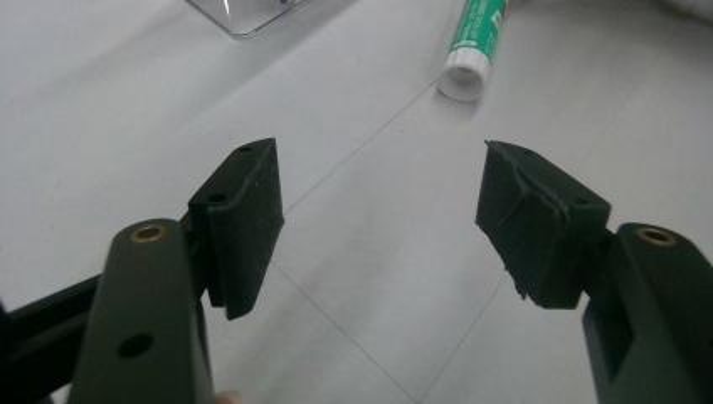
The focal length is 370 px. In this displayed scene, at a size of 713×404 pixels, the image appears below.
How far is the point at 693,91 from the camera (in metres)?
0.23

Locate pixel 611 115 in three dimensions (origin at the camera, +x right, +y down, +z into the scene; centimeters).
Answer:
(15.1, -5.2, 21.5)

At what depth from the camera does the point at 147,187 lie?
164mm

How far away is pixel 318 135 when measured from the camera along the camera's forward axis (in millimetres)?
187

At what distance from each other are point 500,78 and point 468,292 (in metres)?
0.13

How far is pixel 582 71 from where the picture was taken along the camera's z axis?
0.23 m

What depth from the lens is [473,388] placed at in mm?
142

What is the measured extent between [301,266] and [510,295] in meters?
0.09

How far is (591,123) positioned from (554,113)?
2.2cm

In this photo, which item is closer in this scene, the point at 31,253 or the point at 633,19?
the point at 31,253

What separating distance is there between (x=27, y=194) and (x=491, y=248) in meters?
0.21

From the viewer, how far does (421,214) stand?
0.568 feet

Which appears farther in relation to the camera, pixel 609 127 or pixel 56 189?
pixel 609 127

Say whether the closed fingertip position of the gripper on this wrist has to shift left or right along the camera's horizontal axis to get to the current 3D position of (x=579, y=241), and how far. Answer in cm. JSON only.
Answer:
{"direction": "right", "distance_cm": 4.4}

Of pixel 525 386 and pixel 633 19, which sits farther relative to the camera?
pixel 633 19

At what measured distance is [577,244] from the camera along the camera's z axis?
3.13 inches

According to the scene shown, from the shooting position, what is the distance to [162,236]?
0.08m

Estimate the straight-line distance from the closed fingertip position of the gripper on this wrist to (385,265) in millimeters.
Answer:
62

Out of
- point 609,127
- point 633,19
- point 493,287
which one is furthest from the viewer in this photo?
point 633,19

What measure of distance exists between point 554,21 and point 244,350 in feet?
0.91

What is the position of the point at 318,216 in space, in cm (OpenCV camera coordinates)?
(-1.7, 0.6, 16.7)

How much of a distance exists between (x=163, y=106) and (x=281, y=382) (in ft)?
0.47

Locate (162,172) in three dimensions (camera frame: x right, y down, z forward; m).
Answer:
(-0.090, -0.014, 0.168)

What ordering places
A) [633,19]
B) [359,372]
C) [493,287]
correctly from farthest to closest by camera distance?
[633,19] > [493,287] > [359,372]

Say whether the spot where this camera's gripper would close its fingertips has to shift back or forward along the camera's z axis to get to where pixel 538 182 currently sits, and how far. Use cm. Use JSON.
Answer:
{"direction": "back", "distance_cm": 2.2}

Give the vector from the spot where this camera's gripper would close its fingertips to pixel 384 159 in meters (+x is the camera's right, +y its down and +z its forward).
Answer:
(0.009, -0.017, 0.077)

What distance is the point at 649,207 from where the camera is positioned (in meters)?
0.19
